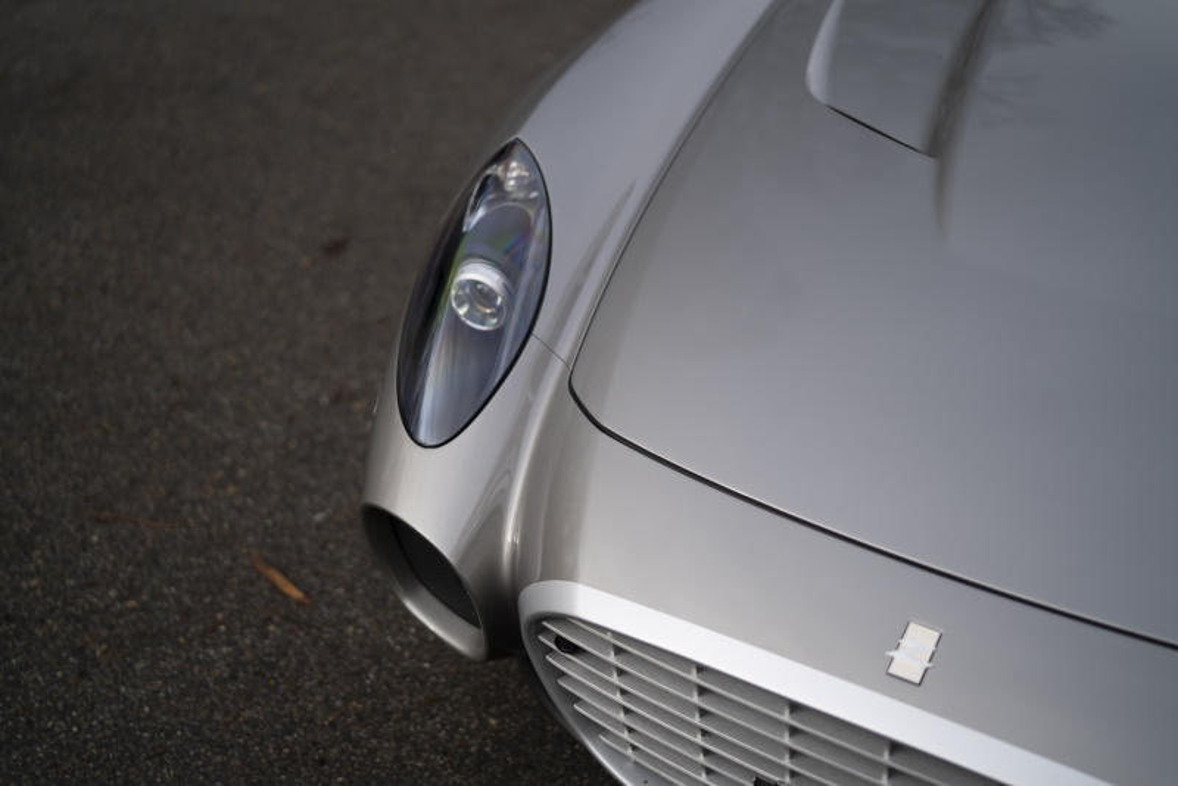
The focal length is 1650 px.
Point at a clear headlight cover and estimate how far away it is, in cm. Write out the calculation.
Position in the image: (476, 299)
Endpoints: (423, 443), (526, 149)
Size in pixels = √((526 - 423)² + (443 - 149)²) = 312 px
Physical size ≈ 38.6 cm
Depth = focal length × physical size / size in pixels = 1650 × 38.6 / 312 = 204.1 cm
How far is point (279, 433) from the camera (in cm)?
264.0
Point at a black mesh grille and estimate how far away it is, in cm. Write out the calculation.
Position in the image: (435, 573)
Endpoints: (393, 518), (480, 627)
Size in pixels = √((480 - 393)² + (627 - 518)²) = 139 px
Physical size ≈ 17.2 cm
Depth = focal length × physical size / size in pixels = 1650 × 17.2 / 139 = 204.2 cm
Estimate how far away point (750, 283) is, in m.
1.918
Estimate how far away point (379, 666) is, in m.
2.313
